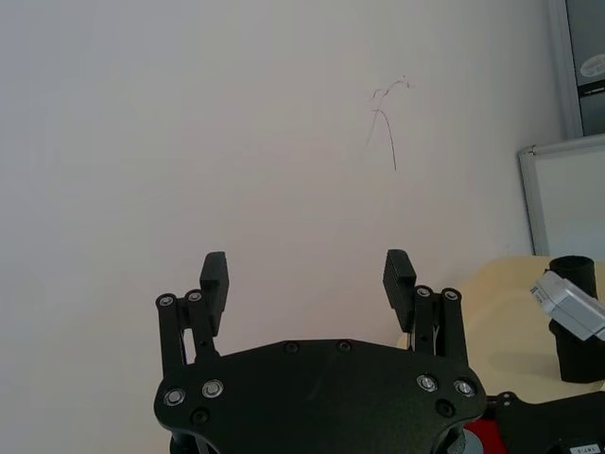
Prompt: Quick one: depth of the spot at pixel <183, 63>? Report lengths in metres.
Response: 0.39 m

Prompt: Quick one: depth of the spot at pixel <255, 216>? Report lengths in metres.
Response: 0.46 m

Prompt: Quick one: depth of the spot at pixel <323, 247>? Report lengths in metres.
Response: 0.54 m

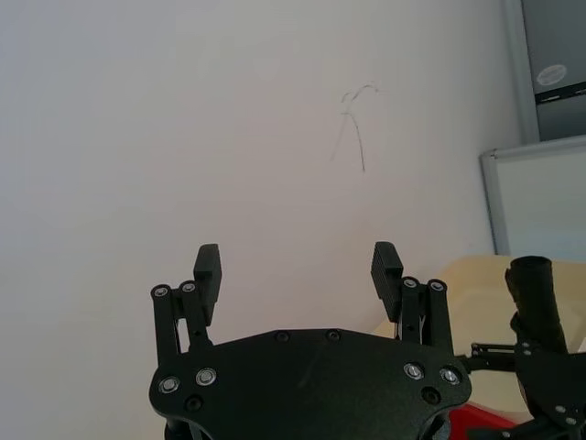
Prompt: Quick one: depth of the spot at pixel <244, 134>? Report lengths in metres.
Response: 0.46 m

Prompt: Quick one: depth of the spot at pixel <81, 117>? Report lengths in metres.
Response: 0.34 m

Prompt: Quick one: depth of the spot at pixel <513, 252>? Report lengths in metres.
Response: 0.94 m

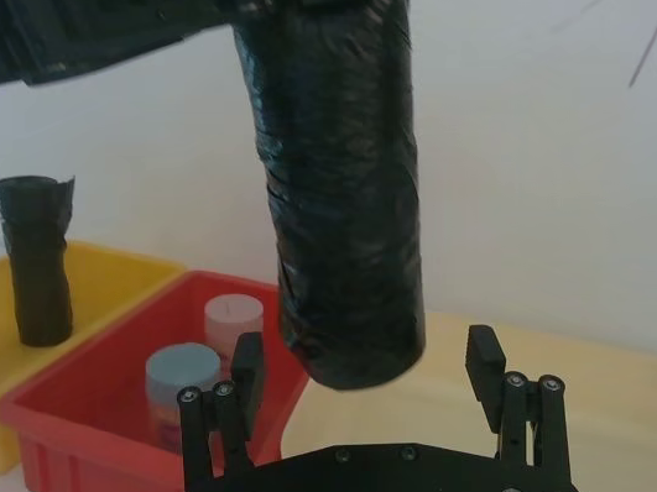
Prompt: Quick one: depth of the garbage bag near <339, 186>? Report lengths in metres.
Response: 0.13 m

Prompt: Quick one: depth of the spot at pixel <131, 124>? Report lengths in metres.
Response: 0.55 m

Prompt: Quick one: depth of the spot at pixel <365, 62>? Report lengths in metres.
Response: 0.13 m

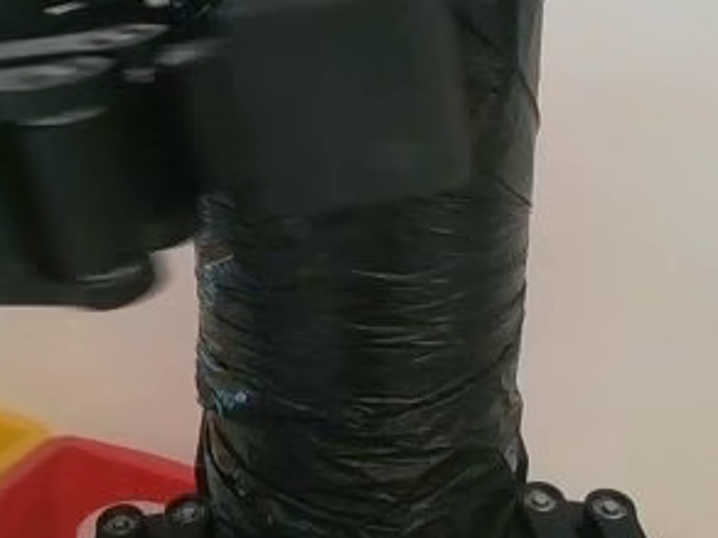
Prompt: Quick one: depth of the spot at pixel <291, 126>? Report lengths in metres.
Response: 0.09 m

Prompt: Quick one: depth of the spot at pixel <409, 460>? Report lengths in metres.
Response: 0.13 m

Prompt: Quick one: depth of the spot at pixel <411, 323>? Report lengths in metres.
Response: 0.12 m

